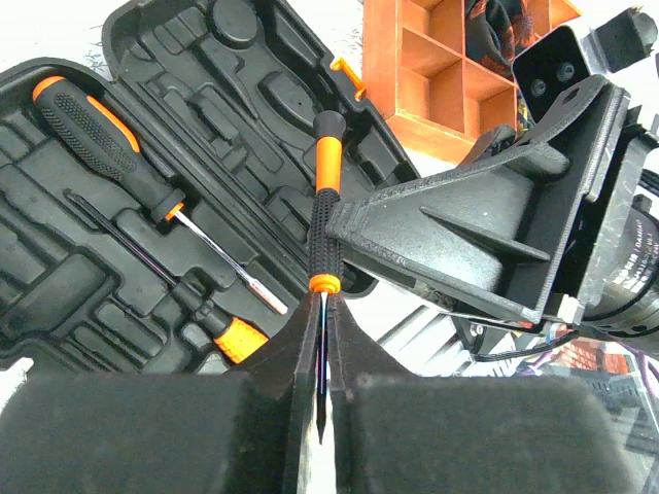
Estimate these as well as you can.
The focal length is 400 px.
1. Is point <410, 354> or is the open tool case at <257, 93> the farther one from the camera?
point <410, 354>
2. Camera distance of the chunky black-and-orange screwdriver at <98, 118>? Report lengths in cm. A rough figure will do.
22 cm
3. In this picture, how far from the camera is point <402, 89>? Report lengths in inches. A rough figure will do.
16 in
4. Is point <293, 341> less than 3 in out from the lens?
no
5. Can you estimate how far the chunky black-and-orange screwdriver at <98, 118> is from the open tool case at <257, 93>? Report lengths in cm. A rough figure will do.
12 cm
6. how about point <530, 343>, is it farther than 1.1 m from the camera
no
